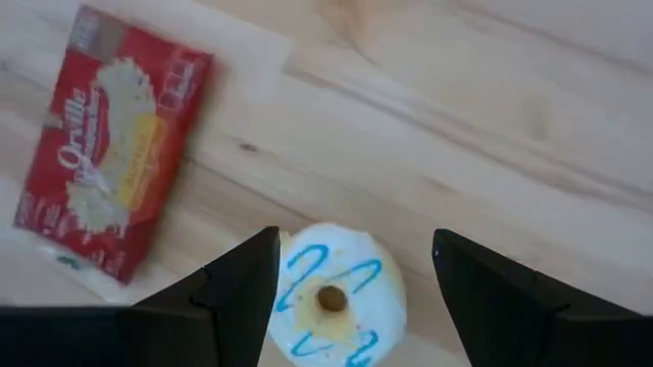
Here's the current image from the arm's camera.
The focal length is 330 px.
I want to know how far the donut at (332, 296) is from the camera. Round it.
7in.
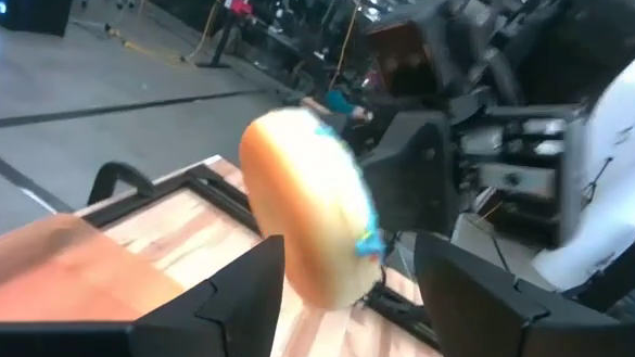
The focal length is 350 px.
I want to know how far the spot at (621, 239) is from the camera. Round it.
140in.
